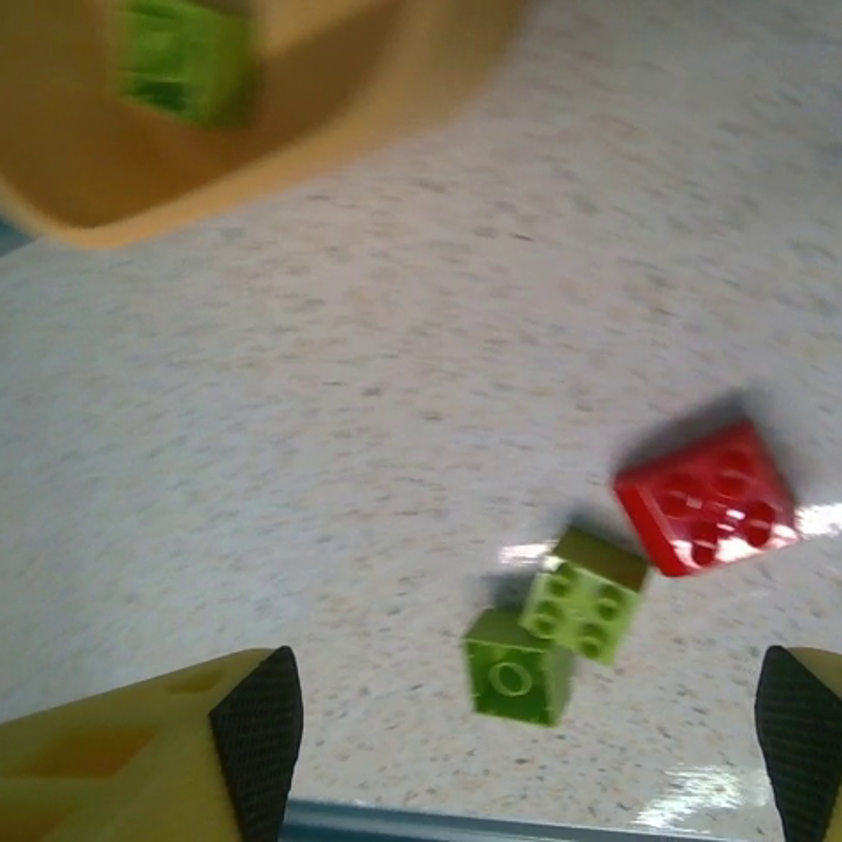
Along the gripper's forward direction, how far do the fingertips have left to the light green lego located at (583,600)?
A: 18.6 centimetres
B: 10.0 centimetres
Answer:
B
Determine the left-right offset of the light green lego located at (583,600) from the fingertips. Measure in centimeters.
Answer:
1.8 centimetres to the right
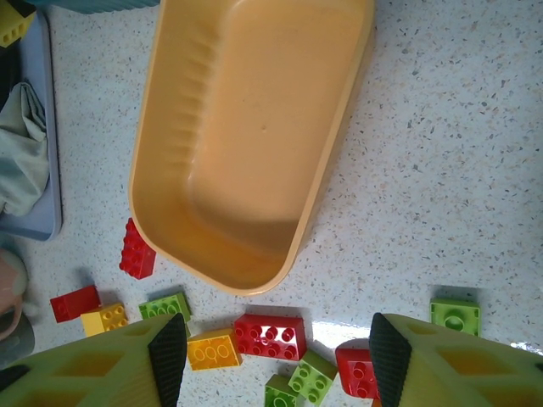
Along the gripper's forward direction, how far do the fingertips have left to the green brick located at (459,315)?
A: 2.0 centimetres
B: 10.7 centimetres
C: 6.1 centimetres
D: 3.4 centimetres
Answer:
B
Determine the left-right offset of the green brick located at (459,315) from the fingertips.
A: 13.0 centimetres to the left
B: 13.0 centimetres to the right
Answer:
B
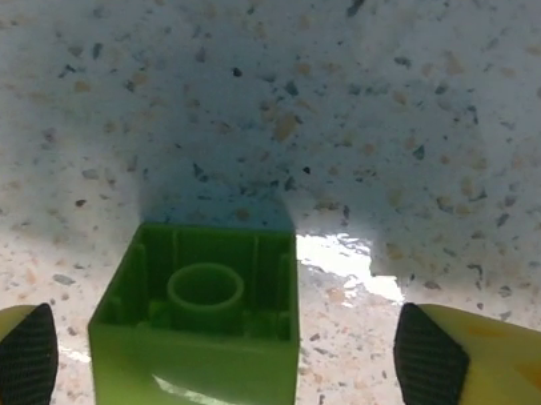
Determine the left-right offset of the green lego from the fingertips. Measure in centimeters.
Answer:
0.5 centimetres to the left
